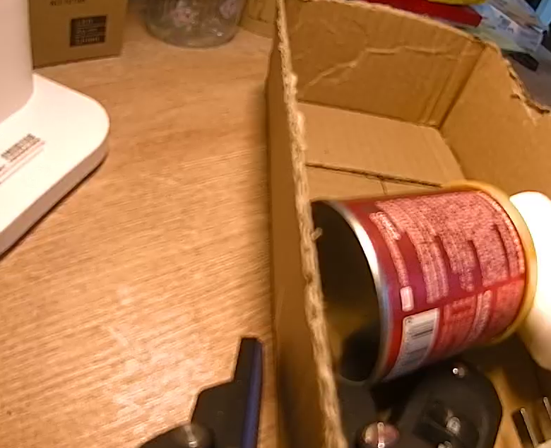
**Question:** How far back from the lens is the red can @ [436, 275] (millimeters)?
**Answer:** Around 101 mm.

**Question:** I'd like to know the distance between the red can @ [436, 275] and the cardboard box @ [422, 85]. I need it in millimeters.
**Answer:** Best guess: 165 mm.

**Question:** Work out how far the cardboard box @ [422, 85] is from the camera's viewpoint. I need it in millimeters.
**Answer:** 230 mm.

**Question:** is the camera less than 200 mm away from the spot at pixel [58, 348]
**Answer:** Yes.

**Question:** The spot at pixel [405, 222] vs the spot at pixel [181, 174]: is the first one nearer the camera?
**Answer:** Yes.

